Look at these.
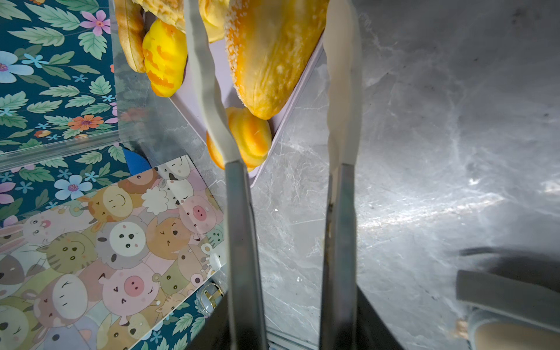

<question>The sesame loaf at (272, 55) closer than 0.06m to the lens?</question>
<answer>no</answer>
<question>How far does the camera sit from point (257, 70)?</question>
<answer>roughly 0.128m</answer>
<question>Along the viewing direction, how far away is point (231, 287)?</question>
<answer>roughly 0.062m</answer>
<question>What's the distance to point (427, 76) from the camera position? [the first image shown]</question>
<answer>roughly 0.122m</answer>
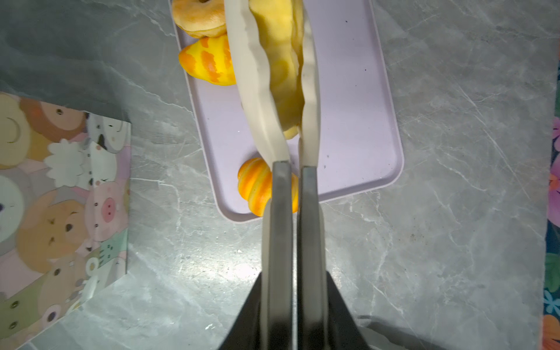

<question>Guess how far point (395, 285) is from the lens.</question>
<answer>roughly 0.288m</answer>
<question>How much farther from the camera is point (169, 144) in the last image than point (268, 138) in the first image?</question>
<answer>0.084m</answer>
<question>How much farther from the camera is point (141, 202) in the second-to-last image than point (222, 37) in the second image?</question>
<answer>0.074m</answer>
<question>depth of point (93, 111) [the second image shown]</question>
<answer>roughly 0.281m</answer>
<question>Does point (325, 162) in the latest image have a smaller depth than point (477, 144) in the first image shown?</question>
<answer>no</answer>
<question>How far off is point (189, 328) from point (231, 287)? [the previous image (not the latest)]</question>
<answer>roughly 0.927m</answer>
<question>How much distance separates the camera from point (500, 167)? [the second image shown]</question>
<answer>roughly 0.287m</answer>
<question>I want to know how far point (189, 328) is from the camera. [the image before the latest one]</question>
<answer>roughly 0.731m</answer>
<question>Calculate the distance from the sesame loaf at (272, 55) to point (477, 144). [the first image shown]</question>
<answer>roughly 0.134m</answer>
